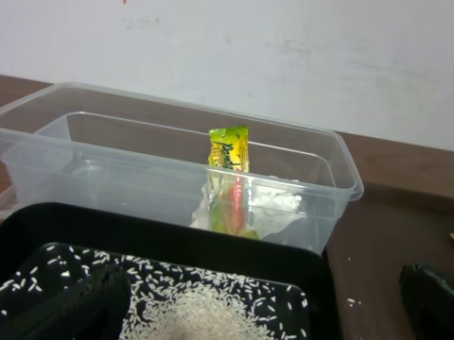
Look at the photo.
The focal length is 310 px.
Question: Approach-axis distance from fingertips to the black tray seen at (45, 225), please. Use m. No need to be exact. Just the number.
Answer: 0.14

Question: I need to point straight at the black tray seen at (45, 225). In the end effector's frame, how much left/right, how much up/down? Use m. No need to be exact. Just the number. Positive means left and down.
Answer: (+0.19, +0.09)

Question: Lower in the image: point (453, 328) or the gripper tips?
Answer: point (453, 328)

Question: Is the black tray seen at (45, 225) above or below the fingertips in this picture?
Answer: above

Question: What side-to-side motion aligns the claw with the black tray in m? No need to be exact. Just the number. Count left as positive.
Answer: +0.19

